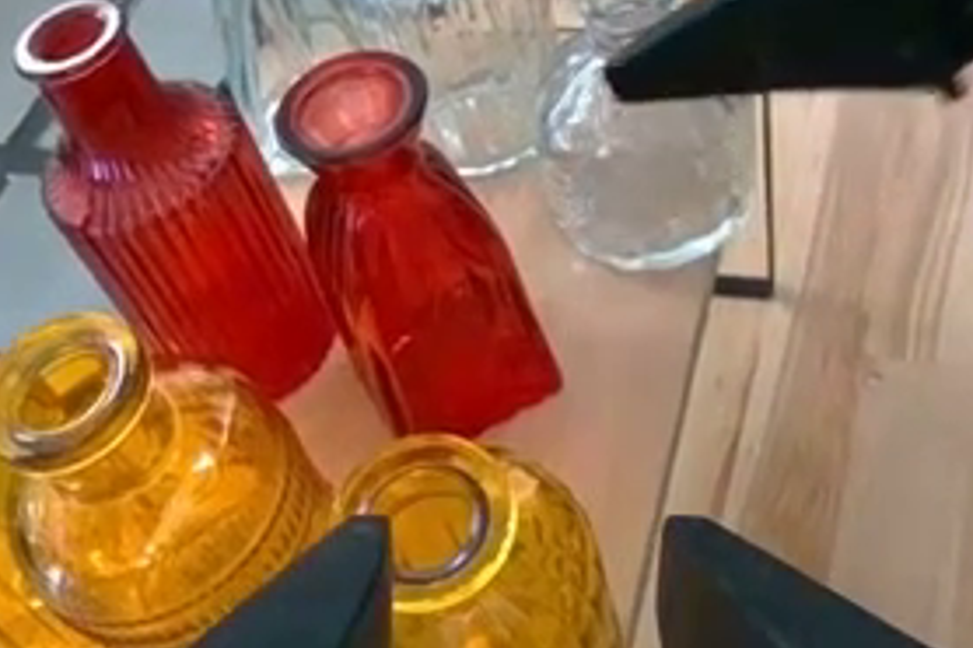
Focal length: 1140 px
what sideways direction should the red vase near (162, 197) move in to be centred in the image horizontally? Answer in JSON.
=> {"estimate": "right"}
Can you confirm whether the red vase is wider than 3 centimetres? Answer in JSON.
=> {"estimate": true}
